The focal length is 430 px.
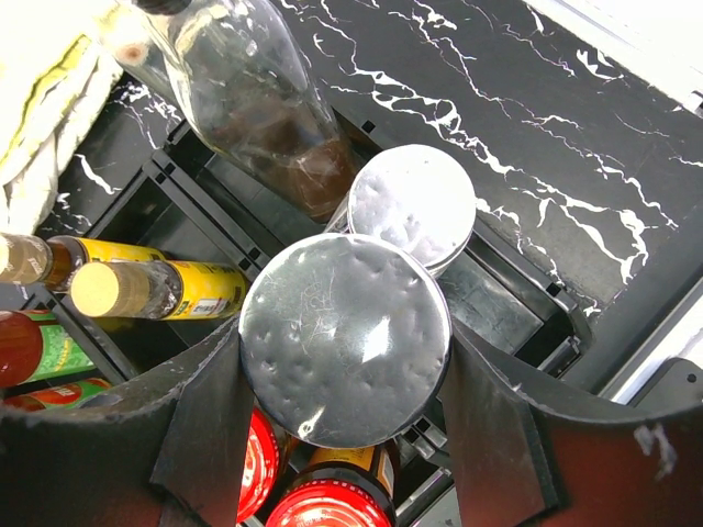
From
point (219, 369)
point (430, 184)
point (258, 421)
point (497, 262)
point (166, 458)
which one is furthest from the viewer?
point (497, 262)

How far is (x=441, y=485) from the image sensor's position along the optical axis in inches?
11.55

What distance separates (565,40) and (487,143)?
0.338 ft

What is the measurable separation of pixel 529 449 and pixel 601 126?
340 mm

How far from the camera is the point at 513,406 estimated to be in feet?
0.237

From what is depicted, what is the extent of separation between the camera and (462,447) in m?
0.111

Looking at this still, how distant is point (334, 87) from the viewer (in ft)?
1.208

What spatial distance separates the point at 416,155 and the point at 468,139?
182 millimetres

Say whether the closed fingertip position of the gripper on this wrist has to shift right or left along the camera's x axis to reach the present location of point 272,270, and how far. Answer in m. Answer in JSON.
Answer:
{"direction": "left", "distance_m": 0.021}

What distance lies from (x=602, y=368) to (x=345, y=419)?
285mm

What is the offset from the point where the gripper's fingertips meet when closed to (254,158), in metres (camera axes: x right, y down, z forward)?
(-0.047, -0.072, 0.057)

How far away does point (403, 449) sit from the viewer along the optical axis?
333mm

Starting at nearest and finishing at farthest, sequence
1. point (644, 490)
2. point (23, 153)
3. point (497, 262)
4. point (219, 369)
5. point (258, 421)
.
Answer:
point (644, 490) → point (219, 369) → point (258, 421) → point (497, 262) → point (23, 153)

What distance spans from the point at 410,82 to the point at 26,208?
35.3cm

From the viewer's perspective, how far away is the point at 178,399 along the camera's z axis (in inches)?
3.05

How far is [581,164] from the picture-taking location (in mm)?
331

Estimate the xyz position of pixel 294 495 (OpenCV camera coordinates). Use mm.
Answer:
(-30, 110, 207)

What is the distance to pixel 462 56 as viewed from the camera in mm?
352

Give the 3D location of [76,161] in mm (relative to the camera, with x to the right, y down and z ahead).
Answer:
(-266, -101, 405)

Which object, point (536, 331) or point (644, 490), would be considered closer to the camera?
point (644, 490)

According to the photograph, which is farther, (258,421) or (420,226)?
(258,421)

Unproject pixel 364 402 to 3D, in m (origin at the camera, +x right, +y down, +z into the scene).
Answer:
(0.002, 0.035, 0.111)

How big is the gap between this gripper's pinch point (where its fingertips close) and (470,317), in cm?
20.5

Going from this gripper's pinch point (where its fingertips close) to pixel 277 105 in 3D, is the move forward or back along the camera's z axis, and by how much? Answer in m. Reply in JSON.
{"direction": "forward", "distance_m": 0.029}

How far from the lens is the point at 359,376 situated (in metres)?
0.111

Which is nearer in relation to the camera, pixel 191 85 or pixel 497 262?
pixel 191 85

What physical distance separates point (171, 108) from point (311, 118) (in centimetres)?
25.7
